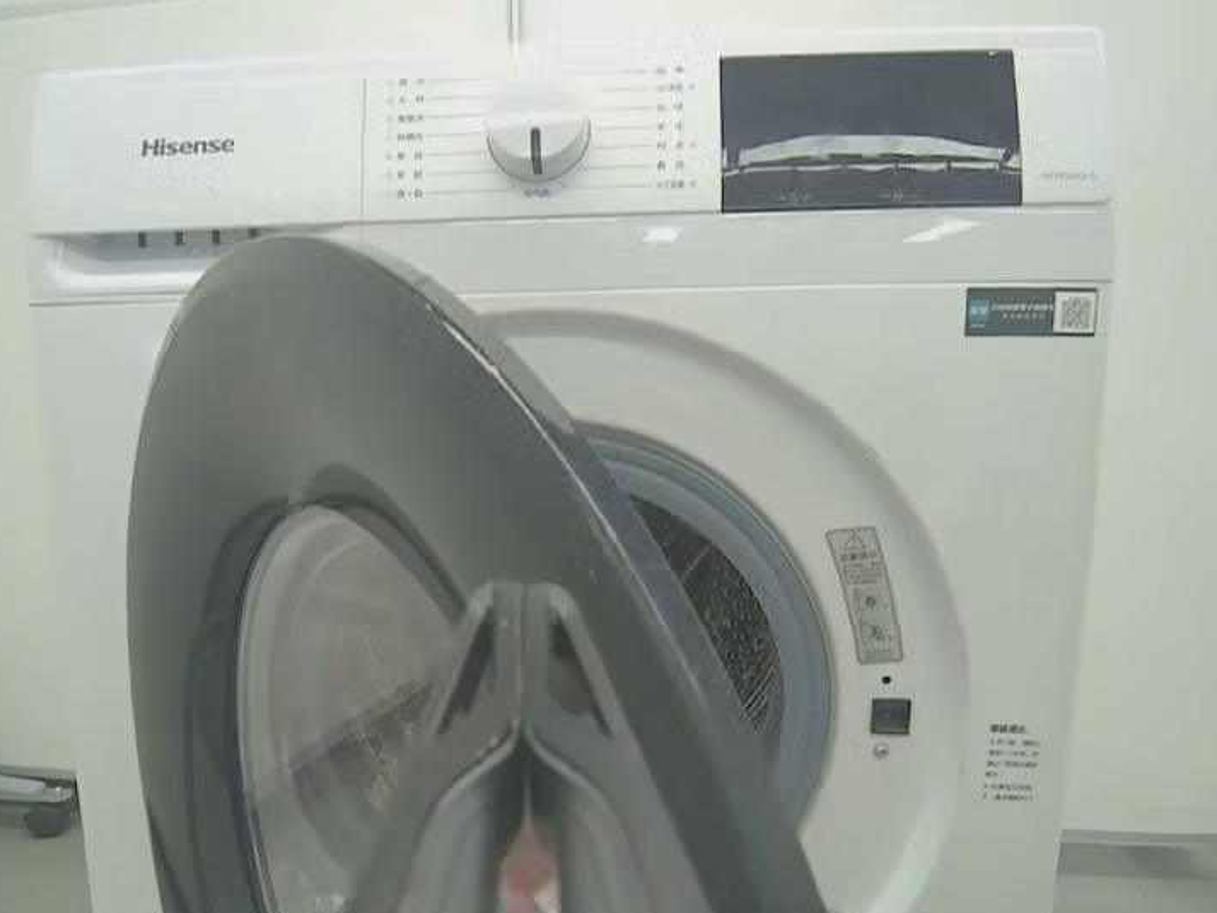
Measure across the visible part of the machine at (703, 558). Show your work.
True span ~ 51.7 cm
Edges: (62, 558), (1088, 558)
Apparent span = 1088 - 62 = 1026 px
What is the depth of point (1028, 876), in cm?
41.1
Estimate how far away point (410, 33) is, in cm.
90.2
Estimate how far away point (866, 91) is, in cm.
37.0
